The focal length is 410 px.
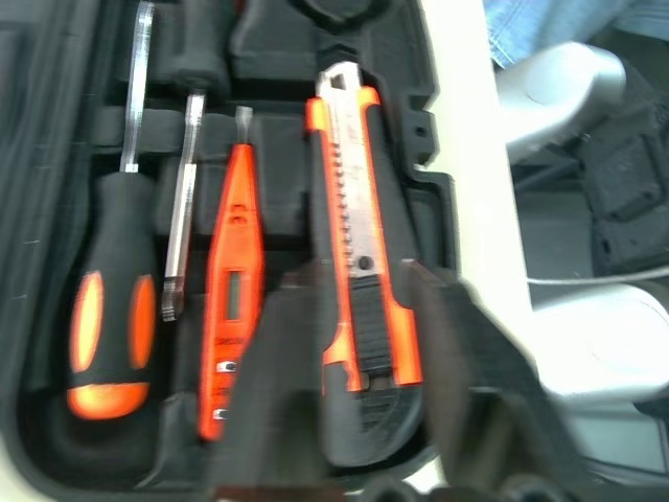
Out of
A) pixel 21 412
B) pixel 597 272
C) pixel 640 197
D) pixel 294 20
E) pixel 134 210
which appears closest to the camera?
pixel 21 412

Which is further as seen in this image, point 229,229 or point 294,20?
point 294,20

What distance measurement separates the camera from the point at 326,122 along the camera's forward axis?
162 millimetres

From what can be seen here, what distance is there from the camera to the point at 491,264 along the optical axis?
178 millimetres

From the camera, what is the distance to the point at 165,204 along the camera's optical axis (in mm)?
152

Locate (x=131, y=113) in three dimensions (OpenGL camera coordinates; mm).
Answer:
(-79, 54, -159)

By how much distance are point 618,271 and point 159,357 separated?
0.354m

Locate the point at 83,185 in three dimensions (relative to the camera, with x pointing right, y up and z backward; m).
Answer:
(-0.091, 0.024, -0.147)

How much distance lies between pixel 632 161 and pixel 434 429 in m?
0.337

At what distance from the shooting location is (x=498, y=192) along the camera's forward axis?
0.190 metres

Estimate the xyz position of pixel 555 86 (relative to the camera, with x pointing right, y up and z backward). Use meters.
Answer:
(0.191, 0.145, -0.356)

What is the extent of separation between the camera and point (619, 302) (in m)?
0.307

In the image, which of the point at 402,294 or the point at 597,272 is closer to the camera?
the point at 402,294

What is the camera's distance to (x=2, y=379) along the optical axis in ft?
0.398

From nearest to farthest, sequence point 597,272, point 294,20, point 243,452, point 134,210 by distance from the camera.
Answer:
1. point 243,452
2. point 134,210
3. point 294,20
4. point 597,272

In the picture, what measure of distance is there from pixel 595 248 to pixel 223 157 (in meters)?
0.355

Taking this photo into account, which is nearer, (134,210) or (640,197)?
(134,210)

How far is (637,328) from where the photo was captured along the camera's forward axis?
0.295 metres

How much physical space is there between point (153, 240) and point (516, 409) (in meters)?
0.130

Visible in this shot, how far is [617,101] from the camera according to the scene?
0.347 metres

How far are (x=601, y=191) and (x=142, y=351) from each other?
1.183ft

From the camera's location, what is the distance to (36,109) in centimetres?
14.9

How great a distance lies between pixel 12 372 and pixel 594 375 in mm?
351
